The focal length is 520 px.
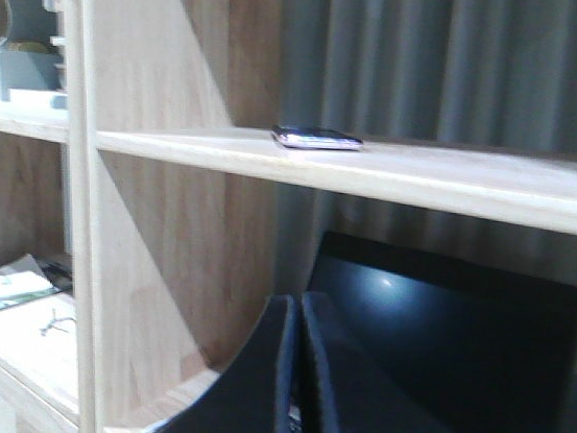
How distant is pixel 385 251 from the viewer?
24.17 inches

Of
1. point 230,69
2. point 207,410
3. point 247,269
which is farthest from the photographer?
point 247,269

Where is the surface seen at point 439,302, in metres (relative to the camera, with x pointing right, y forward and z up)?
(0.168, 0.576, -0.095)

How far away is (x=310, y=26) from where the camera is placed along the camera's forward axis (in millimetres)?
789

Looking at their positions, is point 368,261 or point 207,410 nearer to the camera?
point 207,410

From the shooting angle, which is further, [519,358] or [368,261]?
[368,261]

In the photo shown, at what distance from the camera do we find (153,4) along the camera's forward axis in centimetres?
55.0

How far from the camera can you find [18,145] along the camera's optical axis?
41.62 inches

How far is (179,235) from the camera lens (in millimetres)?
640

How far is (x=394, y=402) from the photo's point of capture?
7.5cm

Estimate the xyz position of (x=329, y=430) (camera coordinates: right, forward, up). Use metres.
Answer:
(0.005, 0.068, -0.028)

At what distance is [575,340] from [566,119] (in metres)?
0.240

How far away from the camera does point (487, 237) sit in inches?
25.02

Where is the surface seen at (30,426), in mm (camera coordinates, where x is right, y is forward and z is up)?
(-343, 710, -280)

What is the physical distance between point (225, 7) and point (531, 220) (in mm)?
482

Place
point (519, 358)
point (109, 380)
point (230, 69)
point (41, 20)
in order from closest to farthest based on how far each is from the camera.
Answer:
point (519, 358), point (109, 380), point (230, 69), point (41, 20)

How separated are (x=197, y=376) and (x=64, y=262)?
1.759 feet

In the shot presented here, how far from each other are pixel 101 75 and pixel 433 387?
18.70 inches

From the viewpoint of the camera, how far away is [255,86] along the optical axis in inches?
27.83

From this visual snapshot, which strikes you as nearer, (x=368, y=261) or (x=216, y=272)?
(x=368, y=261)

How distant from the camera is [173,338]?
0.663m

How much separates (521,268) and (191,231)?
1.331ft

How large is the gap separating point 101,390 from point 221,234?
0.235m
